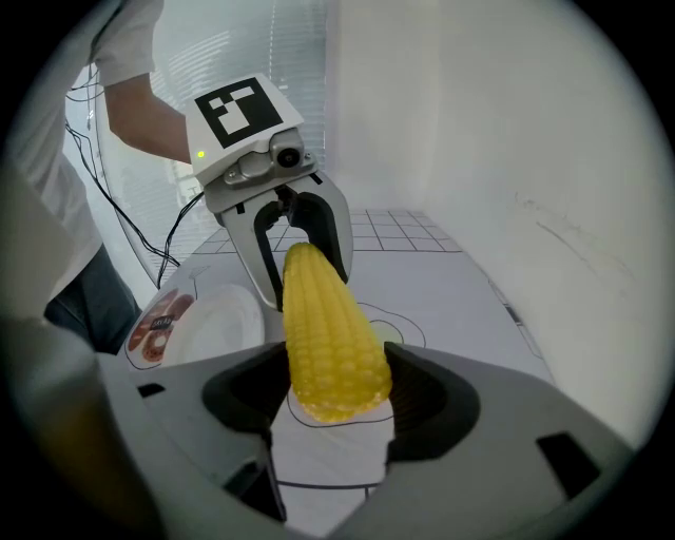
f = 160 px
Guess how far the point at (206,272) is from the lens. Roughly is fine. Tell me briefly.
235mm or so.

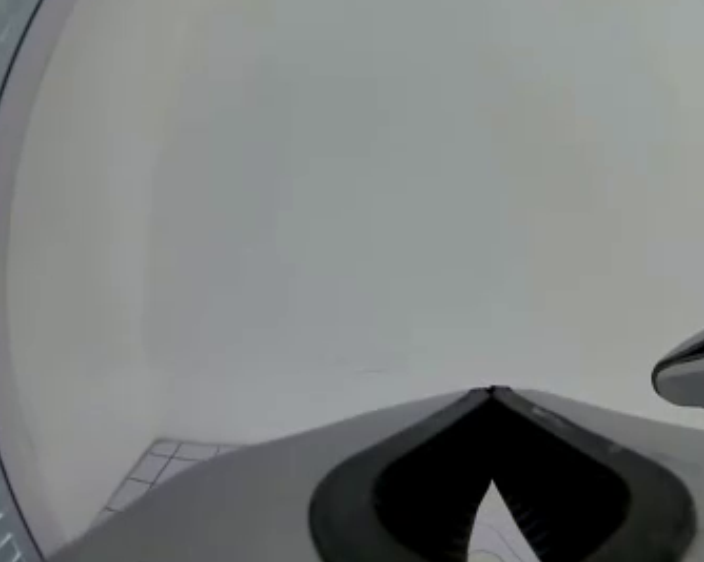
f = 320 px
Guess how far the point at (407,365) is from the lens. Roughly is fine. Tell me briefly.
521mm or so.

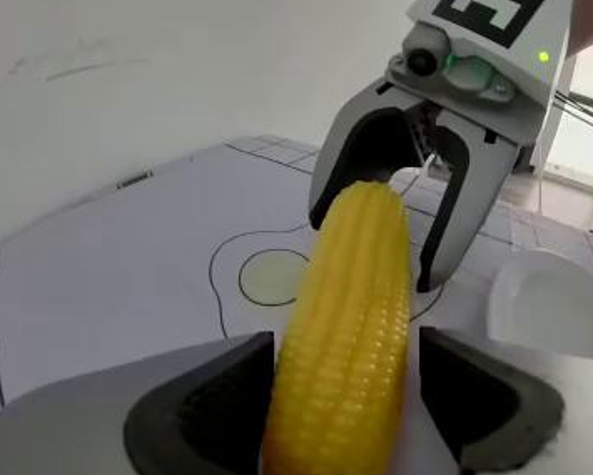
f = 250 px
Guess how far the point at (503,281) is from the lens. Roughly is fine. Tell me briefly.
133mm or so.

